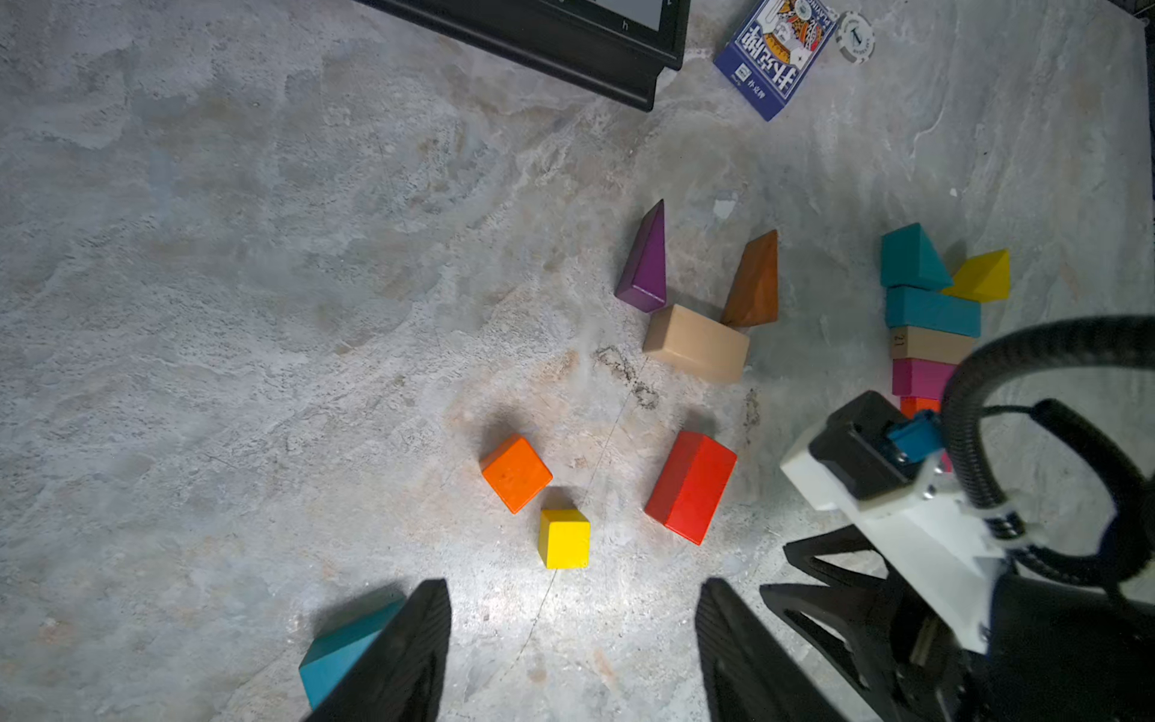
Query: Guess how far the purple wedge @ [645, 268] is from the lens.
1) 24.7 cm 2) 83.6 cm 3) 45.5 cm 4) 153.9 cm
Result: 1
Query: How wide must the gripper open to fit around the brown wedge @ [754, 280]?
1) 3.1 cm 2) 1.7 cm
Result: 1
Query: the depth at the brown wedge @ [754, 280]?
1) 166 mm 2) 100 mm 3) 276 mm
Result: 3
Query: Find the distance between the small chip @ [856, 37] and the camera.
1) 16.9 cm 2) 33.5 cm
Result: 2
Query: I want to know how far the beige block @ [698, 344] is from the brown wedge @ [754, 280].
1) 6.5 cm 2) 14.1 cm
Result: 1
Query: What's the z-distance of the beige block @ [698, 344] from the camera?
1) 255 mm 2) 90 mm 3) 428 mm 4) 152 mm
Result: 1
